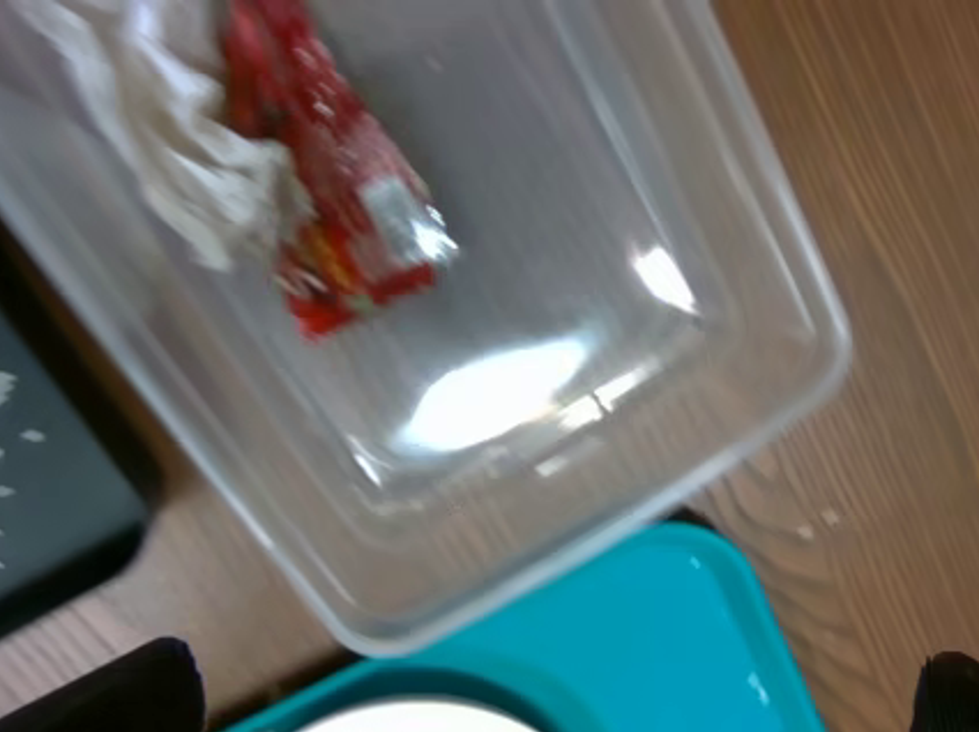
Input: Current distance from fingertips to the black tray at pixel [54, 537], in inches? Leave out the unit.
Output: 11.6
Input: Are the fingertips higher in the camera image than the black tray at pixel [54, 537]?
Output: no
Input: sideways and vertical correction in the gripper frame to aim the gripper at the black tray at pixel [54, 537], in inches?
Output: 8.2 left, 4.2 down
